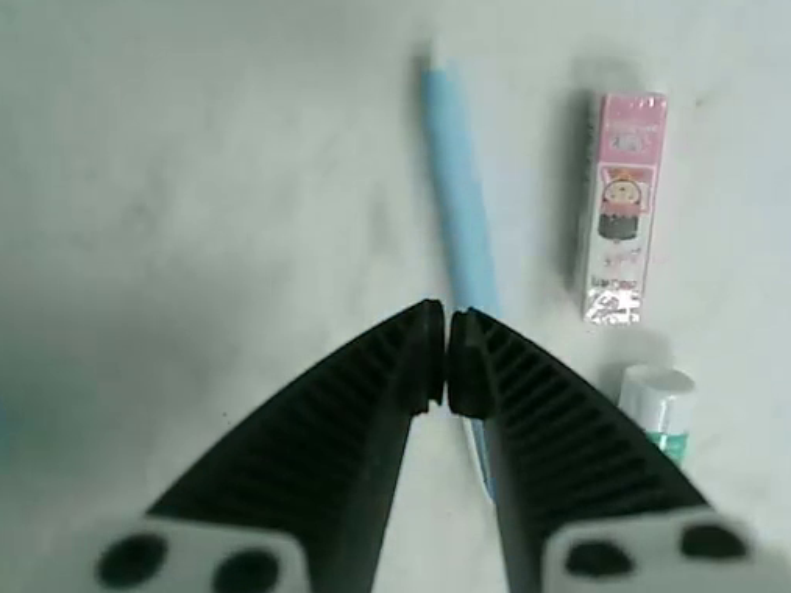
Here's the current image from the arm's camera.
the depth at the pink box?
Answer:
Approximately 20.8 centimetres
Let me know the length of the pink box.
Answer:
Approximately 6.9 centimetres
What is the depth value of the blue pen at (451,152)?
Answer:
Approximately 21.1 centimetres
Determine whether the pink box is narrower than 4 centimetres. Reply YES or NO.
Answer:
YES
